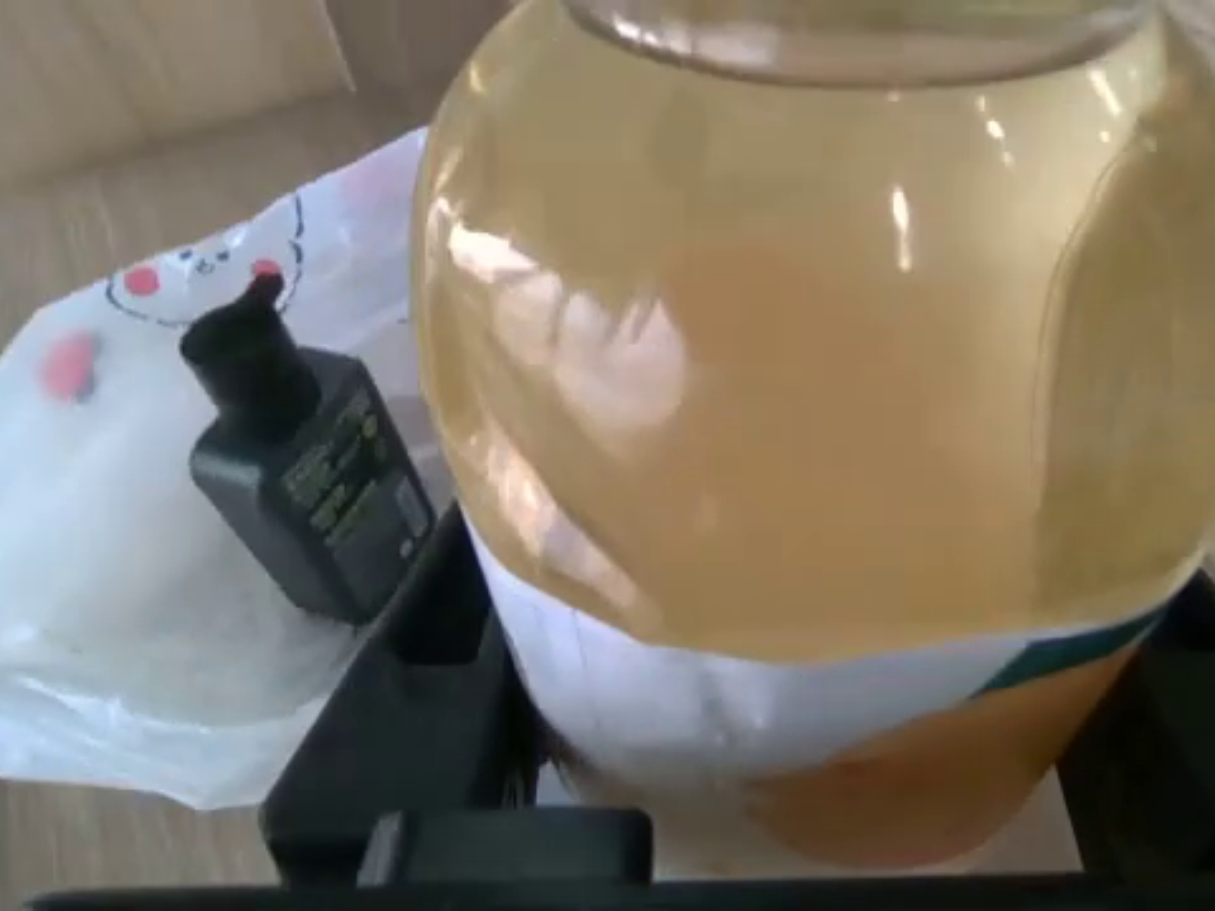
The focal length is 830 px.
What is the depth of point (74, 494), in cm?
31.6
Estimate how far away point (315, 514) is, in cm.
29.8
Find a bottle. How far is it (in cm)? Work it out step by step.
Location: (305, 477)
Opposite edges: (226, 517), (377, 394)
Apparent size = √((377 - 226)² + (517 - 394)²) = 195 px
Real size ≈ 6.9 cm
Depth = focal length · real size / apparent size = 830 · 6.9 / 195 = 29.4 cm
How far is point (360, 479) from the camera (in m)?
0.314
